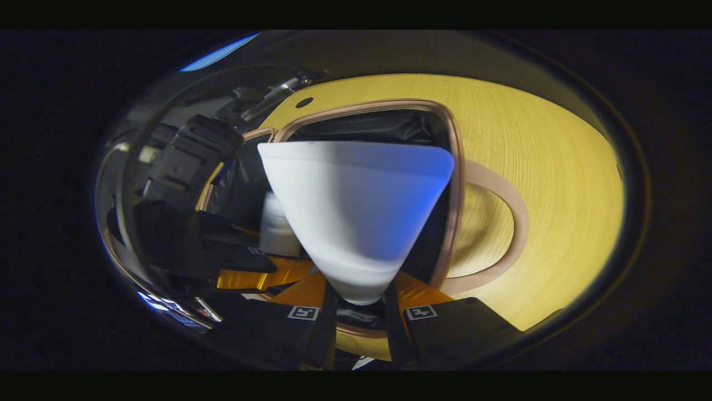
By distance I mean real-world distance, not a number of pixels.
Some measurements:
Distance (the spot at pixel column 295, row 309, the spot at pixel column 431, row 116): 0.212 m
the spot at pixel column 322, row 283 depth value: 0.112 m
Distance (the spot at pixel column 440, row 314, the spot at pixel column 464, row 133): 0.224 m
